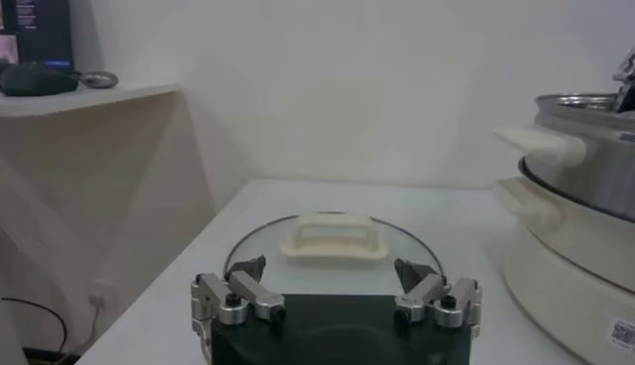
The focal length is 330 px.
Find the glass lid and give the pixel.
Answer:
(327, 253)

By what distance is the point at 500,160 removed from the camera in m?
0.656

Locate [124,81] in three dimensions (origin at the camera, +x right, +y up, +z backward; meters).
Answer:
(-0.420, 0.220, -0.698)

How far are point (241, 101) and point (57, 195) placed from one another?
1.939ft

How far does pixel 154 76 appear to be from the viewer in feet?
2.319

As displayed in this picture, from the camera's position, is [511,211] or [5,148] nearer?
[511,211]

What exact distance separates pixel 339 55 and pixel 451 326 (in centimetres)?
58.8

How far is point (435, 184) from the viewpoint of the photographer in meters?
0.690

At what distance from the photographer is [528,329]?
33.3cm

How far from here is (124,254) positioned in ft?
2.931

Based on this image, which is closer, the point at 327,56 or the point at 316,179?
the point at 327,56

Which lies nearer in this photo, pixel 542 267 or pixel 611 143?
pixel 611 143

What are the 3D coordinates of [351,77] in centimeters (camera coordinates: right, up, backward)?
(6.5, 21.0, -64.7)

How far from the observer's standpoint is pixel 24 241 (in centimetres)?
93.3

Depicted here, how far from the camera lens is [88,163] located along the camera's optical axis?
806 mm

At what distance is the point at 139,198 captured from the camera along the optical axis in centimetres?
82.2

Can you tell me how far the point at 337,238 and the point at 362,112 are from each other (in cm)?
34.2

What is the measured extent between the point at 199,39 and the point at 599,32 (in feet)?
2.423
